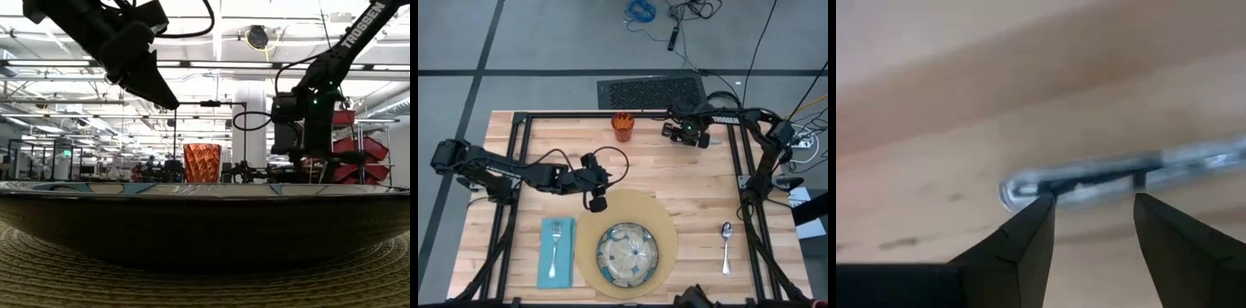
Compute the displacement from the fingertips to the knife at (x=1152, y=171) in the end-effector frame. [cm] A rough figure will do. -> right: 2, up: 1, forward: 0
